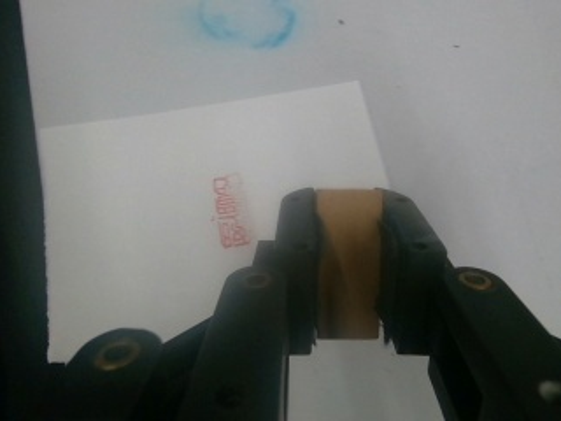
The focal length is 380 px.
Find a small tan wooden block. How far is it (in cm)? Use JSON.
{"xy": [347, 207], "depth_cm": 9.6}
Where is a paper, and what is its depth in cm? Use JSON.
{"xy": [167, 183], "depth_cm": 16.9}
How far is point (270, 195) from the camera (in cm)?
17.3
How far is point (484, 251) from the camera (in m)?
0.18
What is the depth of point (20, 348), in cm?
14.7
